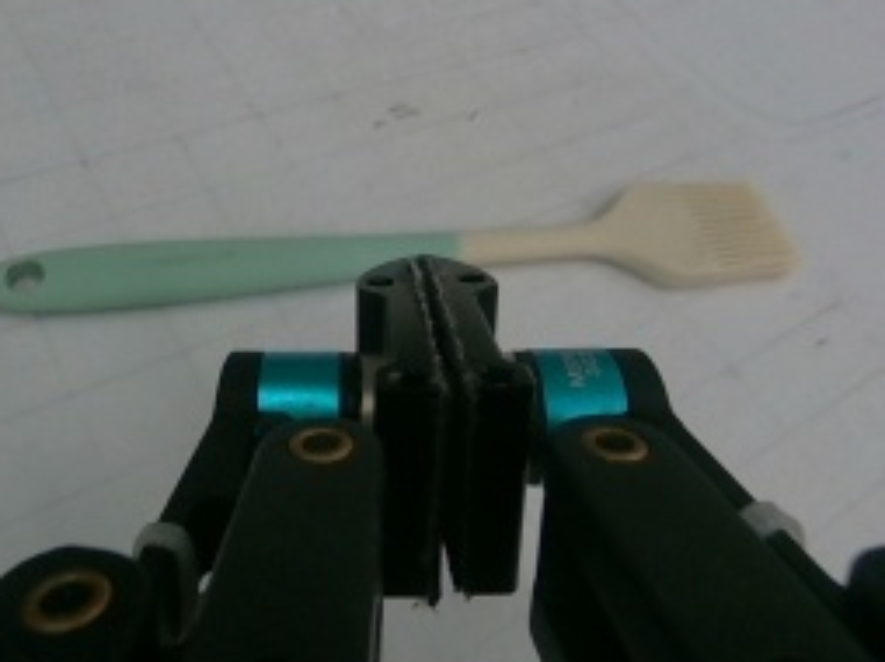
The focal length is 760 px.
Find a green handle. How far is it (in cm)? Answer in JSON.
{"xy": [109, 276], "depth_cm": 16.2}
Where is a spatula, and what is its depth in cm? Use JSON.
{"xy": [691, 235], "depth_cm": 20.7}
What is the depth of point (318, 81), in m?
0.217
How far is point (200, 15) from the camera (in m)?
0.224
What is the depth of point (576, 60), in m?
0.247
